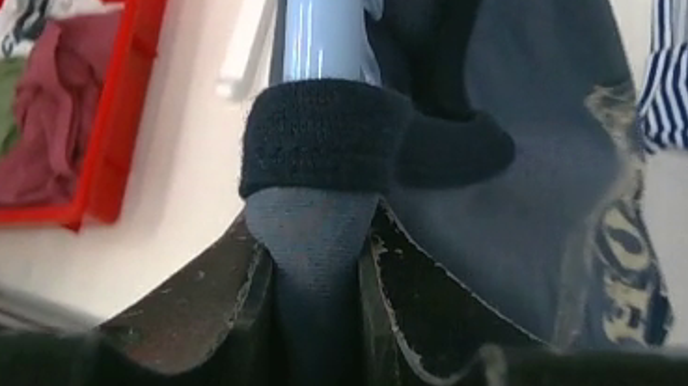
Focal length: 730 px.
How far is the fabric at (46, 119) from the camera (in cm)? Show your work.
Physical size ≈ 21.1 cm
Edge pixels: (22, 206), (75, 18)
Size in pixels = sqrt((75 - 22)^2 + (206 - 18)^2) = 195 px
Depth = focal length * physical size / size in pixels = 730 * 21.1 / 195 = 79.0 cm
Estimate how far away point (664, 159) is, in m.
0.588
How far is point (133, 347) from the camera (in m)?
0.067
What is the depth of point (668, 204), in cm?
57.2
